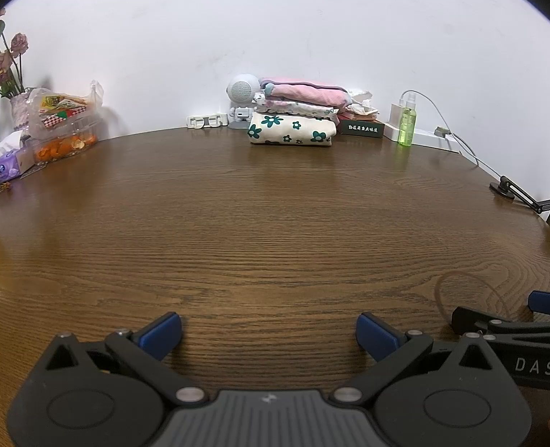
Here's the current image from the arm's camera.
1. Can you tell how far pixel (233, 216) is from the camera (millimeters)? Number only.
262
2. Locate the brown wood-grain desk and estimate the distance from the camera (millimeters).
(270, 226), 248 mm
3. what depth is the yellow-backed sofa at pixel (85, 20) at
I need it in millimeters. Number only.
not found
